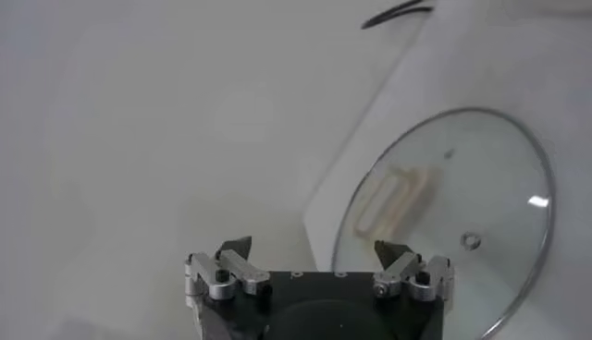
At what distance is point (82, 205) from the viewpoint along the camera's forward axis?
57.5cm

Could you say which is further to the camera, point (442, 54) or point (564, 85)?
point (442, 54)

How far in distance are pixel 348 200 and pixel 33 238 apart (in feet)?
1.97

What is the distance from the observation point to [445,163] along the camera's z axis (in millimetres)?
327

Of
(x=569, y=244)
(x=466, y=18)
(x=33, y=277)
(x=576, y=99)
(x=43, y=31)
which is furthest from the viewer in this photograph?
(x=33, y=277)

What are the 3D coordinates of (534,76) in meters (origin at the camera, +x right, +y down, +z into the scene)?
(0.222, -0.089, 0.282)

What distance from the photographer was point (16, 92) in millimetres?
496

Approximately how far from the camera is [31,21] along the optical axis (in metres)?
0.46

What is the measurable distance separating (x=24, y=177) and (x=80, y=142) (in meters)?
0.12

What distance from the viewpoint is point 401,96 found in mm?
487

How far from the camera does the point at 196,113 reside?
1.808 ft

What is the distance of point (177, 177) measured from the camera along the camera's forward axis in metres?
0.59

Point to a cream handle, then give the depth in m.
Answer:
(393, 196), 0.312 m

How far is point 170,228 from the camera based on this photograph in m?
0.62

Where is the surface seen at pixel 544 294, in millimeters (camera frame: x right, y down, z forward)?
(163, 81, 199)

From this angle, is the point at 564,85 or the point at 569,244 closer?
the point at 569,244

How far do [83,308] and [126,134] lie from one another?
0.40 meters

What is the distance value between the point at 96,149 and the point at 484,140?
0.60 meters
